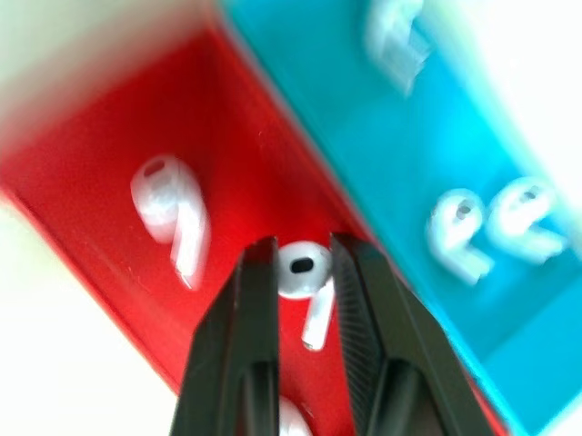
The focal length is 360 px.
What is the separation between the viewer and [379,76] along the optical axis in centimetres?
15.0

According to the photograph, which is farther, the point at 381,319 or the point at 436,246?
the point at 436,246

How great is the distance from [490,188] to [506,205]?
0.011 meters

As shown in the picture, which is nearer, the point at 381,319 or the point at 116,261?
the point at 381,319

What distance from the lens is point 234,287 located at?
0.244 ft

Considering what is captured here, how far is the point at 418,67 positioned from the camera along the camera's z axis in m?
0.156

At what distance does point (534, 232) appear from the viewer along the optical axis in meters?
0.169

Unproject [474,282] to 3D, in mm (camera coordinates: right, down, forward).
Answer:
(84, 29, 161)

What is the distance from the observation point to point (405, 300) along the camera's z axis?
68mm

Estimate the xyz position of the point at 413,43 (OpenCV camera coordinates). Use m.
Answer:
(0.056, -0.078, 0.157)

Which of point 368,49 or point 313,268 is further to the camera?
point 368,49

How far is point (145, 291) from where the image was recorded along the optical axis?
127 millimetres

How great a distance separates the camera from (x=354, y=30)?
14.4 centimetres

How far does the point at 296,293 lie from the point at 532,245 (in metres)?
0.131

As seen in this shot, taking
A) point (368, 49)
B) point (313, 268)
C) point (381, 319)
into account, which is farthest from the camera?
point (368, 49)

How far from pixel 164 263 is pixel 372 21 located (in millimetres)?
127

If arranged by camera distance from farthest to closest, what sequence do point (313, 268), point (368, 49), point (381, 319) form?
1. point (368, 49)
2. point (313, 268)
3. point (381, 319)

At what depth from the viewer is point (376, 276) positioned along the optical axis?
0.072 meters

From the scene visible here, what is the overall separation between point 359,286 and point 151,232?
0.084m

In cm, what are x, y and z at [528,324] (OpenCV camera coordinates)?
(10.9, 4.8, 16.0)

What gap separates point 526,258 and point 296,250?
0.430 ft

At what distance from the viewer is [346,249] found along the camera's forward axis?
0.268 ft

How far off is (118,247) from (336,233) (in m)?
0.078
